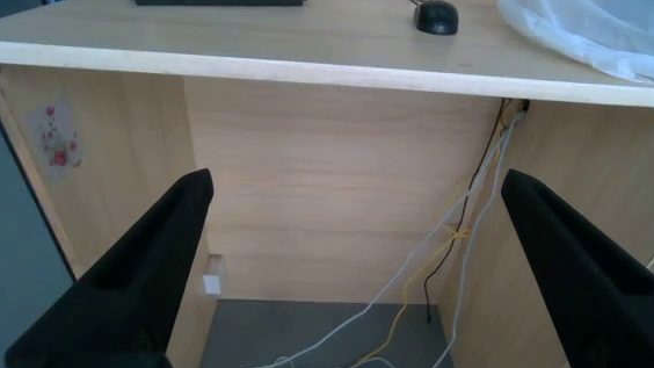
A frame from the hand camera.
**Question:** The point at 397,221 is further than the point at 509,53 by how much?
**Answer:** Approximately 64.5 centimeters

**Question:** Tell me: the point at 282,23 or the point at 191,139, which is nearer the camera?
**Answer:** The point at 282,23

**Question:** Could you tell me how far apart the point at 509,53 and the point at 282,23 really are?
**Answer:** Approximately 24.0 centimeters

